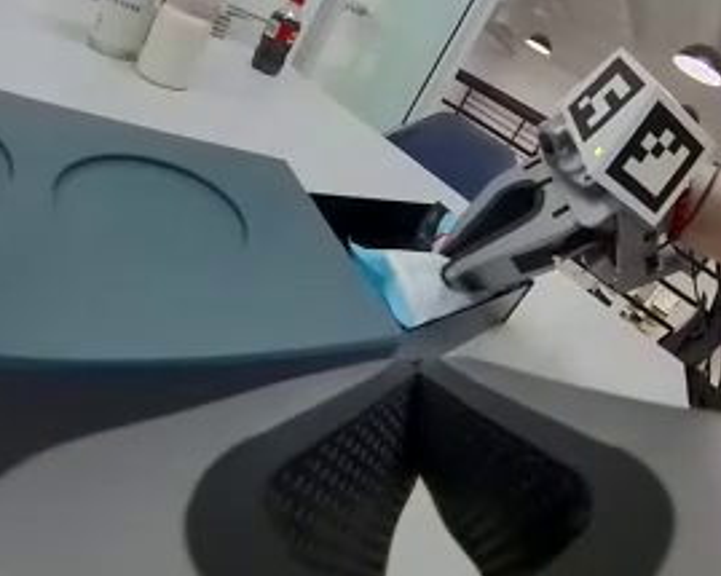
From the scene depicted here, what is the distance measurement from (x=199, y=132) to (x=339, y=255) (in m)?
0.269

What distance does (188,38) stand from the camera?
1.252 ft

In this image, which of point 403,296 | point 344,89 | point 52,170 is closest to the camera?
point 52,170

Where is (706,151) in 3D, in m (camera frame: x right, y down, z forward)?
(0.196, -0.065, 0.173)

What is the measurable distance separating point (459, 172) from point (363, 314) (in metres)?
0.941

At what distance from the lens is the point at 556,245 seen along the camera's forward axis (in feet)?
0.782

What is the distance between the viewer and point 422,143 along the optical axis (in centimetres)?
105.5

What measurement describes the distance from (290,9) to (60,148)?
63.3cm

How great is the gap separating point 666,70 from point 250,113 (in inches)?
175.12

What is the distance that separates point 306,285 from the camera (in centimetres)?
17.2

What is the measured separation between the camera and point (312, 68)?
1466mm

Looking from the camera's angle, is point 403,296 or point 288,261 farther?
point 403,296

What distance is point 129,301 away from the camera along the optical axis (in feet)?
0.395

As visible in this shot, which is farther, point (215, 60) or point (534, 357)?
point (215, 60)

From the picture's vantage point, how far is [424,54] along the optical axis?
193.8 cm

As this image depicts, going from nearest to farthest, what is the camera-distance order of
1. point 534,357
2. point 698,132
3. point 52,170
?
point 52,170 → point 698,132 → point 534,357

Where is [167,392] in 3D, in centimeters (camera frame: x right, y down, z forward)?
(-5.9, 3.4, 12.4)

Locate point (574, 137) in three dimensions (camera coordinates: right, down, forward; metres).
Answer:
(0.130, -0.085, 0.211)

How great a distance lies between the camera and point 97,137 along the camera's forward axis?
16.7cm

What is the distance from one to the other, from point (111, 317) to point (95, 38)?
1.540 ft

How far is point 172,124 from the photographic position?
35.8cm

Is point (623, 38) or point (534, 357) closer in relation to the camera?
point (534, 357)

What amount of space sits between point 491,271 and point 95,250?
0.222 metres
